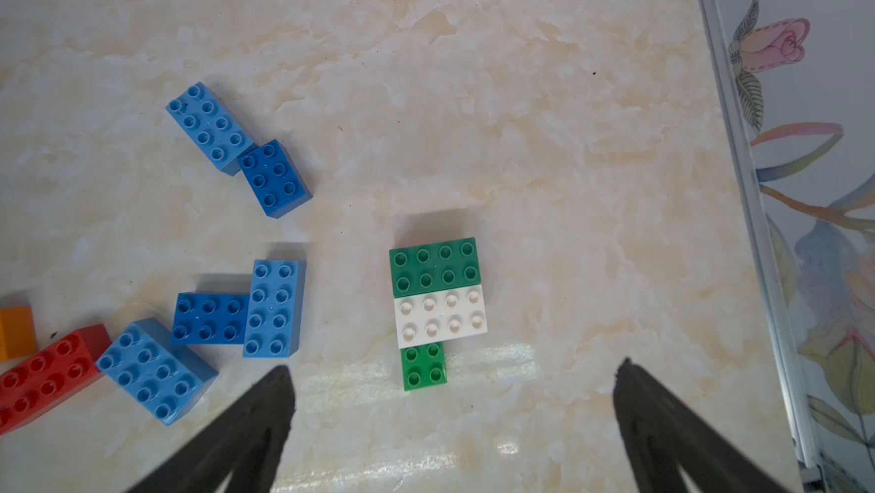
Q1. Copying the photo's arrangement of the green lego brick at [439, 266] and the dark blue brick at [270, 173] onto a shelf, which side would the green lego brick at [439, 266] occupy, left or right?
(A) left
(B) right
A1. B

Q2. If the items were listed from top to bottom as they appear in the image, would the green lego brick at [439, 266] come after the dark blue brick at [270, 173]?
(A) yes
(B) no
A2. A

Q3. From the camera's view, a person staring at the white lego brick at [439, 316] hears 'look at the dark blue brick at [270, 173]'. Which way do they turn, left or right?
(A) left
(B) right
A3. A

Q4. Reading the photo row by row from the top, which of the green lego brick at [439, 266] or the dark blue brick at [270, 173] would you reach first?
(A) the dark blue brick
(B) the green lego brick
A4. A

